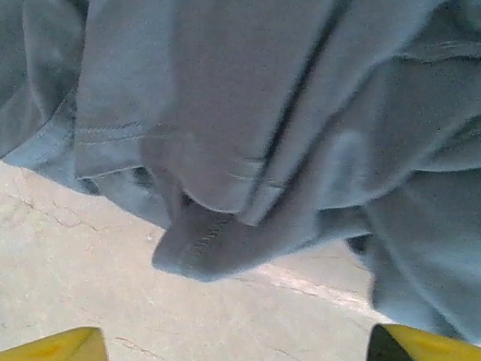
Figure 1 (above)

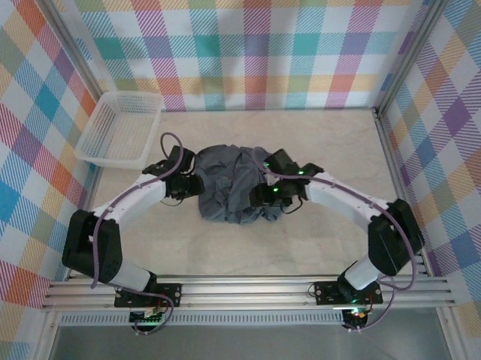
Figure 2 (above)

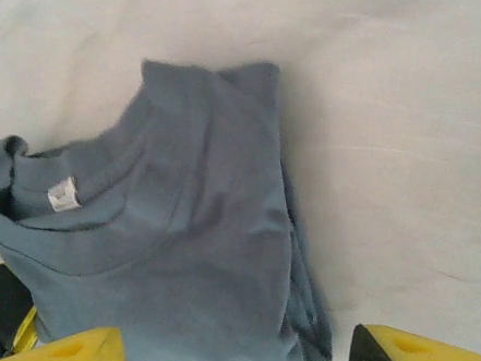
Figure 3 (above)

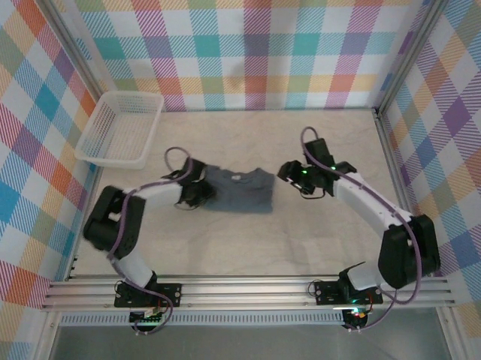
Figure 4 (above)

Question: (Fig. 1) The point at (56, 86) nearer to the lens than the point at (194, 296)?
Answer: yes

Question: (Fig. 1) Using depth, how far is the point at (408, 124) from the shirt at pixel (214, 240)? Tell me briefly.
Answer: ~0.080 m

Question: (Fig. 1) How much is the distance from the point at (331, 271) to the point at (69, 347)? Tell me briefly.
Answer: Just about 0.130 m.

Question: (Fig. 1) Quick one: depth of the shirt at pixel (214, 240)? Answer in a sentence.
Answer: The camera is 0.163 m from the shirt at pixel (214, 240).

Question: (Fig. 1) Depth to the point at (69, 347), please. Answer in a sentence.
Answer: The camera is 0.078 m from the point at (69, 347).

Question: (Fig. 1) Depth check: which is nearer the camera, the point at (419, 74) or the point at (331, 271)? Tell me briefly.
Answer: Should be the point at (419, 74).

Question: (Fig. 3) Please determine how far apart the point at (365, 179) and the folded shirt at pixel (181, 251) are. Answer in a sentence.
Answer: I get 0.098 m.

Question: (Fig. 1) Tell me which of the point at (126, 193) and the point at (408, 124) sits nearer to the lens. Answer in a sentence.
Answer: The nearer one is the point at (408, 124).

